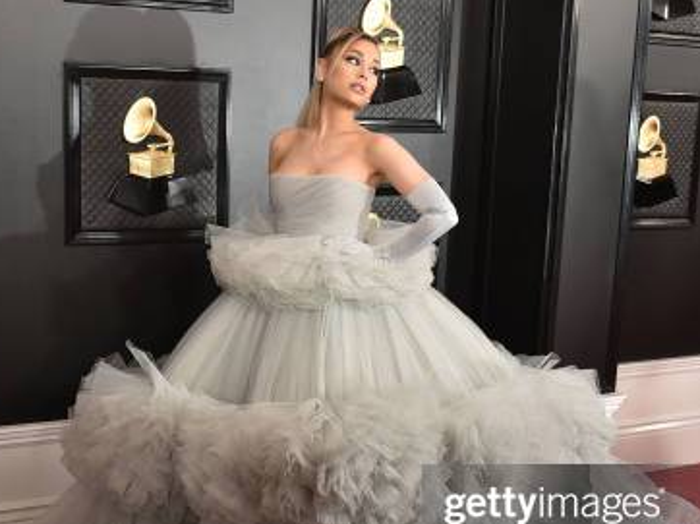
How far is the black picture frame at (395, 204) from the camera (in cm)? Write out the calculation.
Opposite edges: (376, 188), (410, 222)
Actual size ≈ 15.7 cm
Apparent size = √((410 − 376)² + (222 − 188)²) = 48 px
Focal length ≈ 1280 px
Distance from the camera = focal length × actual size ÷ apparent size = 1280 × 15.7 ÷ 48 = 418.7 cm
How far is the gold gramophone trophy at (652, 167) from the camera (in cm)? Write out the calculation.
Opposite edges: (644, 117), (663, 203)
Actual size ≈ 31.5 cm
Apparent size = √((663 − 644)² + (203 − 117)²) = 88 px
Distance from the camera = focal length × actual size ÷ apparent size = 1280 × 31.5 ÷ 88 = 458.2 cm
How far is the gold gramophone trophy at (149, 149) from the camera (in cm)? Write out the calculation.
Opposite edges: (153, 98), (132, 213)
Actual size ≈ 33.5 cm
Apparent size = √((153 − 132)² + (213 − 98)²) = 117 px
Distance from the camera = focal length × actual size ÷ apparent size = 1280 × 33.5 ÷ 117 = 366.5 cm
